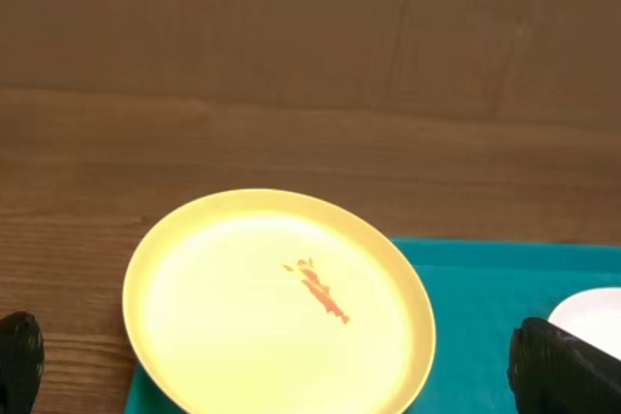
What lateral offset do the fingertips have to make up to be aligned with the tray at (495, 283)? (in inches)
6.4 in right
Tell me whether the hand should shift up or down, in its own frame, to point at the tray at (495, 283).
down
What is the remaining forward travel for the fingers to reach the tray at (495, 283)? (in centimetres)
21.4 cm
